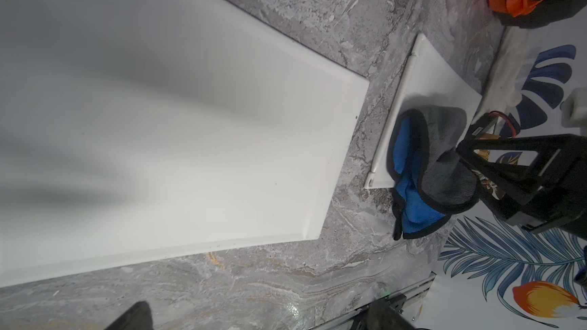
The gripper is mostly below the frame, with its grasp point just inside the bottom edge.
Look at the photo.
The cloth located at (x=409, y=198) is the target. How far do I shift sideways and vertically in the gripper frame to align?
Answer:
Right 196 millimeters, down 60 millimeters.
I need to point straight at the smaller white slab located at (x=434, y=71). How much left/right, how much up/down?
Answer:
Right 199 millimeters, up 84 millimeters.
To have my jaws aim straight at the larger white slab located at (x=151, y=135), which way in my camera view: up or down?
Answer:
Up.
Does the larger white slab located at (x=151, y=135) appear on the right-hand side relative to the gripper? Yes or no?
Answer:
No.
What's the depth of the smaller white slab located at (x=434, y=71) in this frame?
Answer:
Roughly 264 millimeters.
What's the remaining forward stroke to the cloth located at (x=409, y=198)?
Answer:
Roughly 207 millimeters.
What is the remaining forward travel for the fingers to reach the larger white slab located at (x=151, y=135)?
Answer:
Roughly 65 millimeters.
